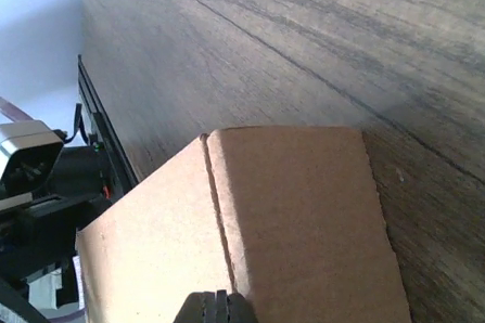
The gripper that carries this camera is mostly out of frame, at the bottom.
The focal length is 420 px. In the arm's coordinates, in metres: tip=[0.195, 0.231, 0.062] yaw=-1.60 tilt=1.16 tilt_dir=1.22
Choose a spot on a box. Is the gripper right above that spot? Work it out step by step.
Box: pixel (262, 212)
Spot straight below the gripper: (352, 285)
Gap right in the picture ≈ -0.002 m
Gap up in the picture ≈ 0.022 m
Picture right, in the arm's axes = (cos(yaw), sin(yaw)) = (cos(-1.60), sin(-1.60)) = (-0.029, -1.000)
Picture up, in the arm's axes = (-sin(yaw), cos(yaw)) = (1.000, -0.029)
Move = gap right · picture right + gap up · picture up = -0.002 · (-0.029, -1.000) + 0.022 · (1.000, -0.029) = (0.022, 0.001) m
Goal = tip + move = (0.195, 0.231) + (0.022, 0.001) = (0.217, 0.232) m
Length of the move = √(0.022² + 0.001²) = 0.022 m
Lined up (within 0.02 m)? 0.022 ≥ 0.02, so no
